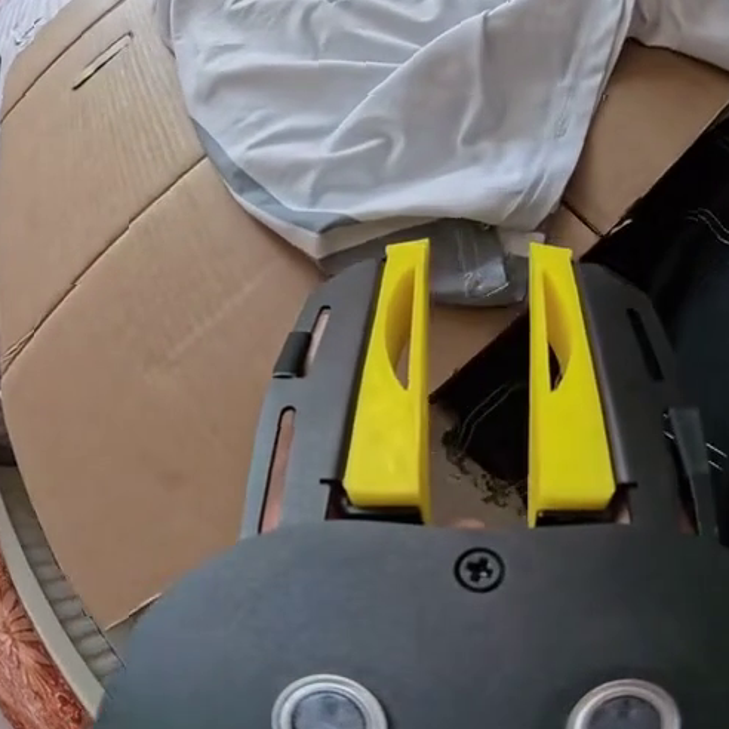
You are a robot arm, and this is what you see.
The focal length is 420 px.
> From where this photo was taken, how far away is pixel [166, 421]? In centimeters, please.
Roughly 25.9 cm.
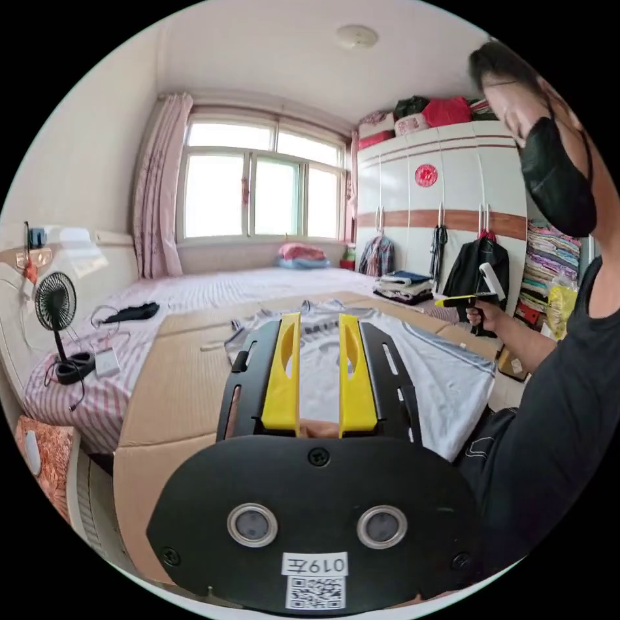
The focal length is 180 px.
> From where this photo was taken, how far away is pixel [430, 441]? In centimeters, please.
Roughly 20.1 cm.
